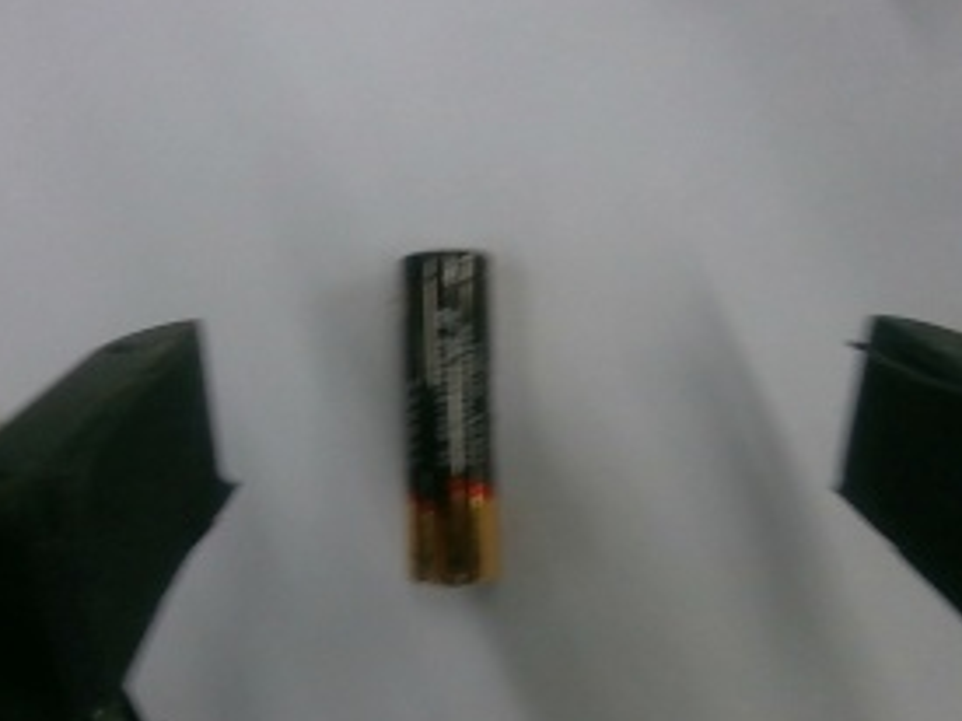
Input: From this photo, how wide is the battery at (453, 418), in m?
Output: 0.012 m
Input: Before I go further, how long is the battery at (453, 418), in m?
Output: 0.049 m
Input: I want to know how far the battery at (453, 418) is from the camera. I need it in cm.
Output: 11.1 cm
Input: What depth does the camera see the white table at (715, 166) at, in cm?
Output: 12.2 cm
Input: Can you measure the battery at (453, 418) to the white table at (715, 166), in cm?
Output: 5.9 cm
